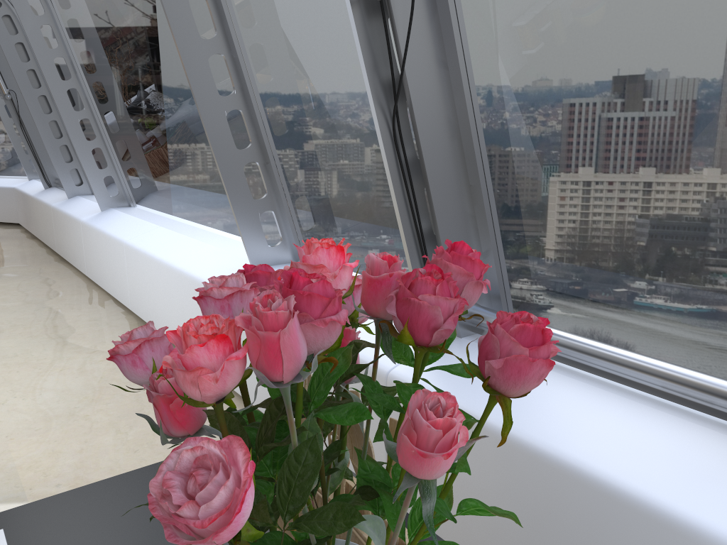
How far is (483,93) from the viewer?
212 centimetres

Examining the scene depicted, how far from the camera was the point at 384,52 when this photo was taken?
2.09 m

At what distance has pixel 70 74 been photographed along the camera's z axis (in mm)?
6055

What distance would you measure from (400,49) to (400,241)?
40.8 inches

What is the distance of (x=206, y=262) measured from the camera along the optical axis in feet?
13.5

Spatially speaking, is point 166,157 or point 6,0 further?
point 6,0

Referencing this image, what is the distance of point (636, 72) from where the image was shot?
5.47 feet

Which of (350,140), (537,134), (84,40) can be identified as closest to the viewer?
(537,134)

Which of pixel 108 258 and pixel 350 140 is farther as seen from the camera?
pixel 108 258

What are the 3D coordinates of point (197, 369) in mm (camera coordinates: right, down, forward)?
(-108, 63, 408)

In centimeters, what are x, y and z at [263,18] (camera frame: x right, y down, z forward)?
(-48, -122, 302)

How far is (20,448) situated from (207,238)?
2.01m

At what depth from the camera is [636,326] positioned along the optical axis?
2019 millimetres

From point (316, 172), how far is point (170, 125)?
77.3 inches

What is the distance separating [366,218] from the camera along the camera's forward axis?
3.04 m

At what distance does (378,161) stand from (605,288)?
3.78 ft

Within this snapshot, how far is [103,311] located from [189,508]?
555 centimetres

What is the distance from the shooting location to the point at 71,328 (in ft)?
16.3

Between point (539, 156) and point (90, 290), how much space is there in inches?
206

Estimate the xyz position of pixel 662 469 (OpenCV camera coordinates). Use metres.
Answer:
(0.77, 0.51, 1.62)

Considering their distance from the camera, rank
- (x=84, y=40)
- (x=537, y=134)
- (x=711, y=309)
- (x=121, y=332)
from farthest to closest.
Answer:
1. (x=84, y=40)
2. (x=121, y=332)
3. (x=537, y=134)
4. (x=711, y=309)

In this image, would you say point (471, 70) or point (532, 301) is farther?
point (532, 301)

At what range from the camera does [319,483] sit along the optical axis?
577 millimetres
